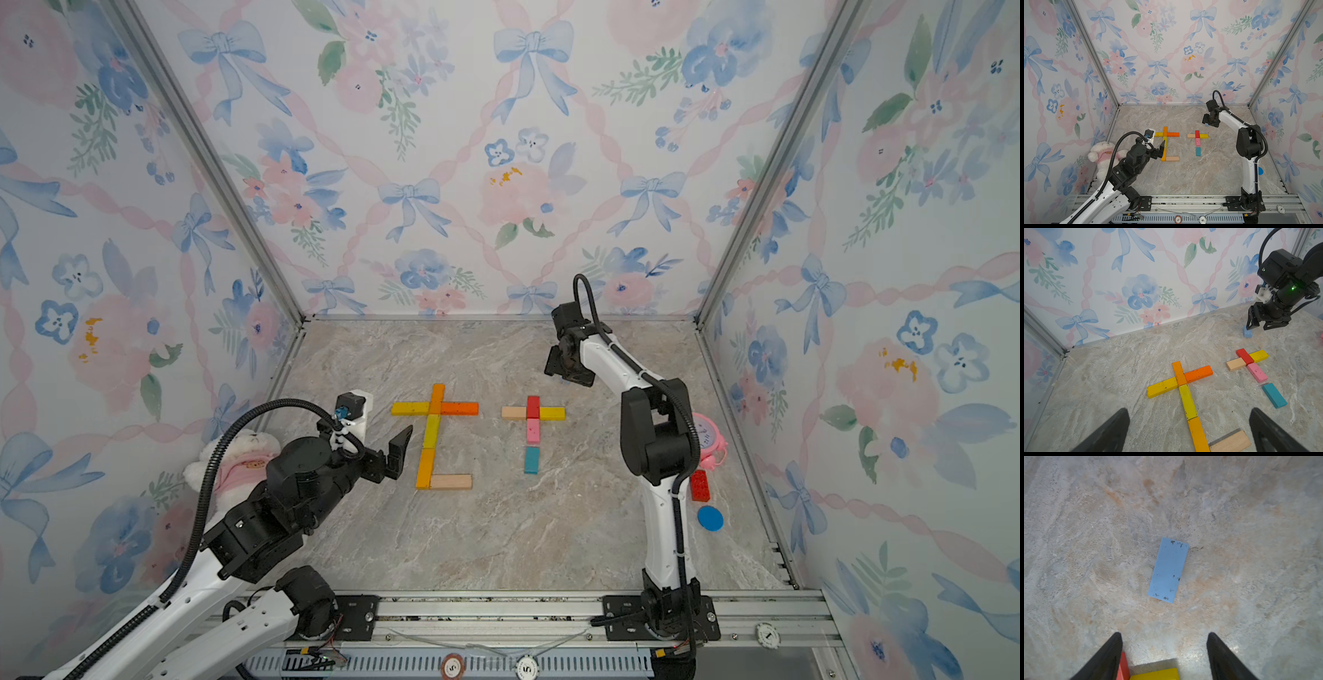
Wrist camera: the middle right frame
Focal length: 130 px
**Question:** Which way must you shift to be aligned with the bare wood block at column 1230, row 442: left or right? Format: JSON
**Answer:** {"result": "right"}

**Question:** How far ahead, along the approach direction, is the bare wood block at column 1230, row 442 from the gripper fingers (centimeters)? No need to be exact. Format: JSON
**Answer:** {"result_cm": 9}

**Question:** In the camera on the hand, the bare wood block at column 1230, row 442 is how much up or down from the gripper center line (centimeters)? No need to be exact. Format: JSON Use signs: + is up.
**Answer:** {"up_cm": -23}

